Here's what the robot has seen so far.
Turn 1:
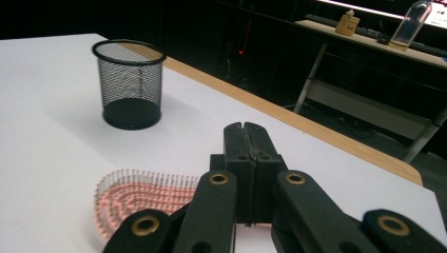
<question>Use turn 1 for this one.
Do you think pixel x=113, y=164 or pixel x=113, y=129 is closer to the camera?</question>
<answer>Pixel x=113, y=164</answer>
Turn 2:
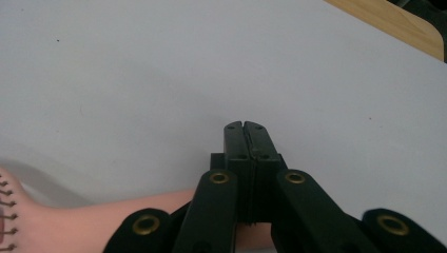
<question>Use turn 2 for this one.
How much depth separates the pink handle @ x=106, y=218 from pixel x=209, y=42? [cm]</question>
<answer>7.6 cm</answer>
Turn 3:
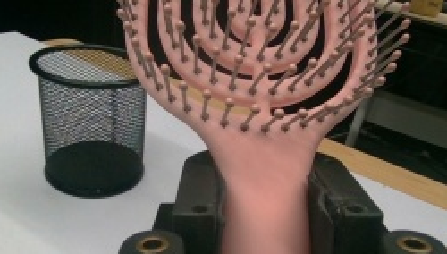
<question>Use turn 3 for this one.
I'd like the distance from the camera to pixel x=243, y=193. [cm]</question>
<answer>8.8 cm</answer>
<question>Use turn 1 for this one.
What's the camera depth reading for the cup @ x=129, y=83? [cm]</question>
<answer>28.1 cm</answer>
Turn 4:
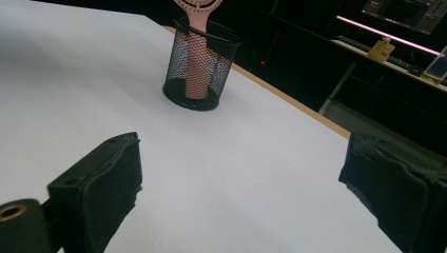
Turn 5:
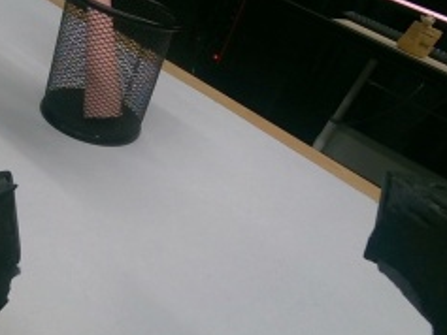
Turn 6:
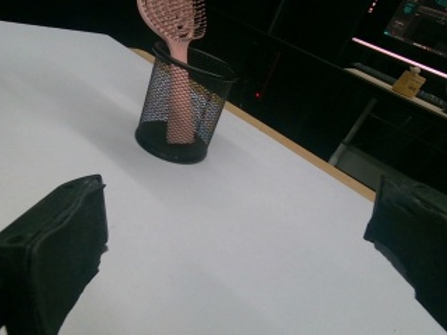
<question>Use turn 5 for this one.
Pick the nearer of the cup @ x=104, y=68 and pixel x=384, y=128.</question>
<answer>The cup @ x=104, y=68</answer>
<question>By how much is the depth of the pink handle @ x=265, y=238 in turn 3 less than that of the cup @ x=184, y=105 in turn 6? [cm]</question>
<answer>19.8 cm</answer>
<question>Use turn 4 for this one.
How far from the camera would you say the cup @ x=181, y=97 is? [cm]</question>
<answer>30.0 cm</answer>
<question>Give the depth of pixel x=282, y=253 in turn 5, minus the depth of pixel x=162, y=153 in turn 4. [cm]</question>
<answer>6.5 cm</answer>
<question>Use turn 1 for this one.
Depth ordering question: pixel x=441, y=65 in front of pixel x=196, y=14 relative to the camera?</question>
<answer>Yep</answer>
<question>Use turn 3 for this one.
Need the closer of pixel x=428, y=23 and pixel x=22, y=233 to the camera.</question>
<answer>Pixel x=22, y=233</answer>
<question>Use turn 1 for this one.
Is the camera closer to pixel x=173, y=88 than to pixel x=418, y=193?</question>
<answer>Nope</answer>
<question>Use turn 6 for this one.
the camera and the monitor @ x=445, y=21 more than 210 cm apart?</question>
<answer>Nope</answer>
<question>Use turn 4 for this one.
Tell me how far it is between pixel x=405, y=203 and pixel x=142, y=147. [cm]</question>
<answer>20.3 cm</answer>
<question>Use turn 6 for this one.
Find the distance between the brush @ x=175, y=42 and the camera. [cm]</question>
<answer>30.0 cm</answer>
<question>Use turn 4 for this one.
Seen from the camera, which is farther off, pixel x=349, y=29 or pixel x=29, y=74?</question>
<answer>Pixel x=349, y=29</answer>
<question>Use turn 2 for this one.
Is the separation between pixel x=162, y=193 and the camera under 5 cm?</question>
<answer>Nope</answer>
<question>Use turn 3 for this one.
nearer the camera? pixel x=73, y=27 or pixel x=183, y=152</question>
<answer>Pixel x=183, y=152</answer>
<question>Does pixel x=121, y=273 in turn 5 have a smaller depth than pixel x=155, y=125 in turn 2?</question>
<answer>Nope</answer>
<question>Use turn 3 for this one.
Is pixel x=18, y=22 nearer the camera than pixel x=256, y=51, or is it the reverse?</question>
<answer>Pixel x=256, y=51</answer>
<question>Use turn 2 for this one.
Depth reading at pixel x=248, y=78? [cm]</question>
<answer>15.0 cm</answer>
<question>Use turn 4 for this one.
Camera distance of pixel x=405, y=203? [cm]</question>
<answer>6.4 cm</answer>
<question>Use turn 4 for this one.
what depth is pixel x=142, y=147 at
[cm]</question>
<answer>22.1 cm</answer>
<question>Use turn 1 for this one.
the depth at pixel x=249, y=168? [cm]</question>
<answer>7.6 cm</answer>
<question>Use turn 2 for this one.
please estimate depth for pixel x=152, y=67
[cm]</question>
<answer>13.8 cm</answer>
